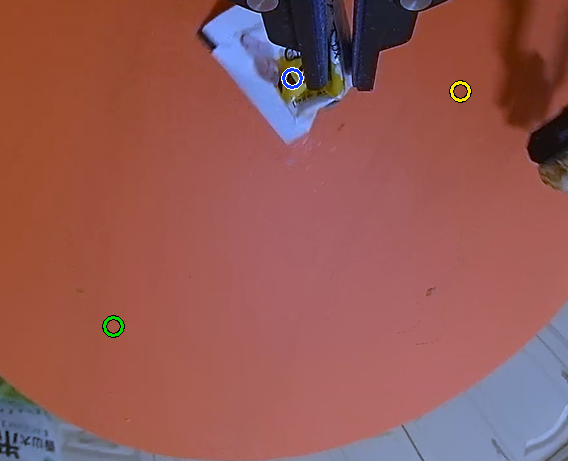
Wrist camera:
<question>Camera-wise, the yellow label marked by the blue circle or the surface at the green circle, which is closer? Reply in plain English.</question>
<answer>Of the yellow label marked by the blue circle and the surface at the green circle, the lower depth value goes to the yellow label marked by the blue circle.</answer>
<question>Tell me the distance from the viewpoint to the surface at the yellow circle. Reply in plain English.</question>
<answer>The surface at the yellow circle has a depth from the camera of 17.1 centimeters.</answer>
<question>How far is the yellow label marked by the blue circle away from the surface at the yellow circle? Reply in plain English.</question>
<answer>The Euclidean distance from the yellow label marked by the blue circle to the surface at the yellow circle measures 9.5 centimeters.</answer>
